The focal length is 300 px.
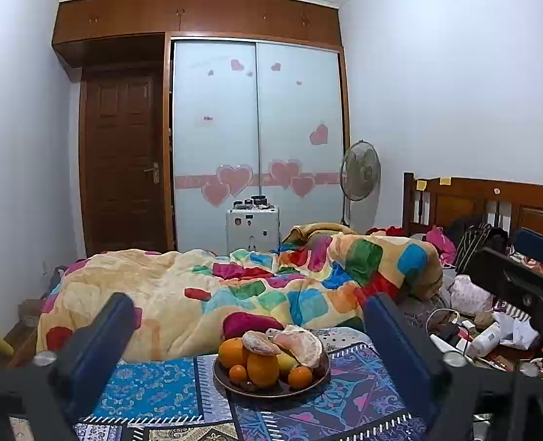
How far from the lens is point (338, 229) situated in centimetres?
139.6

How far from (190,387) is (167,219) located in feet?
6.21

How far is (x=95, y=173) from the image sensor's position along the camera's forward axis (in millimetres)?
2513

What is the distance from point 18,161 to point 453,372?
2209mm

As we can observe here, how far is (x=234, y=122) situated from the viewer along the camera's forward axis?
7.437ft

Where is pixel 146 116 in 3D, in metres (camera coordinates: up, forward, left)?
(0.992, 2.573, 1.182)

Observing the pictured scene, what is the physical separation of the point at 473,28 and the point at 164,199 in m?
2.34

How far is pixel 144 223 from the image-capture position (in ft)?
8.87

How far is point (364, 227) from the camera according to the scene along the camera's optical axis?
7.877 feet

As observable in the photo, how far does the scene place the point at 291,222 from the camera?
246.8cm

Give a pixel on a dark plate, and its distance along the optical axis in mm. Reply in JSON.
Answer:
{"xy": [245, 389], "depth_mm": 405}

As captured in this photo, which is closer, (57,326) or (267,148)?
(57,326)

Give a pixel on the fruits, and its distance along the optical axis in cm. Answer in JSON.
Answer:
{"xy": [273, 360], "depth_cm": 41.8}

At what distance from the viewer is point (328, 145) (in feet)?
8.19

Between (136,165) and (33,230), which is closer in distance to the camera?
(33,230)

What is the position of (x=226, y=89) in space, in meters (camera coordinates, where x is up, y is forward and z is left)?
(1.035, 2.206, 0.347)

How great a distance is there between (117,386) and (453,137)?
1815 millimetres

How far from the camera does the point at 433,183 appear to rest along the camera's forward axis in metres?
1.60
